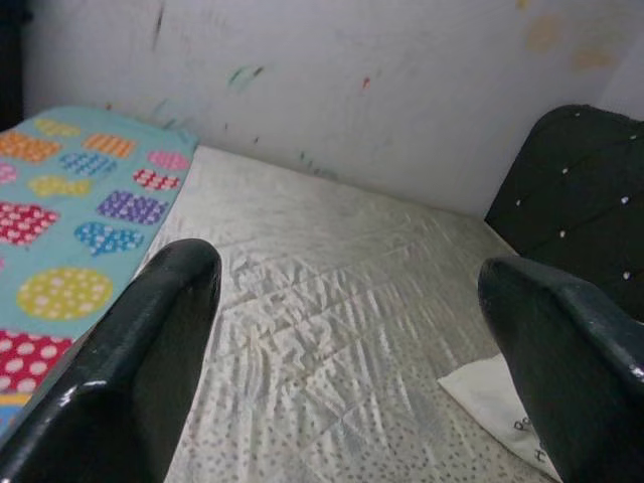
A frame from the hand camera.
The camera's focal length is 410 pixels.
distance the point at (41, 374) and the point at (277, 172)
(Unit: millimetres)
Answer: 1014 millimetres
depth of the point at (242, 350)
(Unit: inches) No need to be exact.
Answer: 26 inches
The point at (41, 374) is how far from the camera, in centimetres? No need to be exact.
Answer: 52 centimetres
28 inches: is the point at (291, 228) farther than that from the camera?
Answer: yes
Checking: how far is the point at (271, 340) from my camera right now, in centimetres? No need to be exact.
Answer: 70 centimetres
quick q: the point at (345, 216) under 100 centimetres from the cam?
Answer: no
